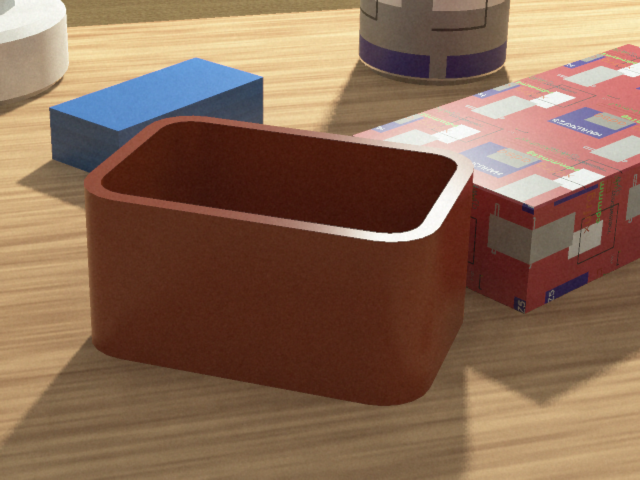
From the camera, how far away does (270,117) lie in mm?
685

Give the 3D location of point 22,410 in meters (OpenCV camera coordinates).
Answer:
(-0.090, 0.051, 0.454)

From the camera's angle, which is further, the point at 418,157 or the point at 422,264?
the point at 418,157

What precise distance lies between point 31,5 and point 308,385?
1.068ft

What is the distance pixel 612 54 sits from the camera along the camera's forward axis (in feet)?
2.129

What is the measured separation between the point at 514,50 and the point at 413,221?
0.294m

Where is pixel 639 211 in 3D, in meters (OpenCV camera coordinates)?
(0.116, -0.010, 0.546)

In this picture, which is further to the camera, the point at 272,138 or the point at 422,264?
the point at 272,138

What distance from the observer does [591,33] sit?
0.812 m

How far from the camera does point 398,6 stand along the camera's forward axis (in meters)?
0.714

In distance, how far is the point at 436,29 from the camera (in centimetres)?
71.3

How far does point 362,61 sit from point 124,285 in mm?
306

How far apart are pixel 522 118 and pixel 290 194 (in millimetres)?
107

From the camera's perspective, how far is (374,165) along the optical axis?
0.508 metres

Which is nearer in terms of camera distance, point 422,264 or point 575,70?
point 422,264

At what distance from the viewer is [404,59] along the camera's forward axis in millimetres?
723

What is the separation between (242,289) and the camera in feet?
1.502
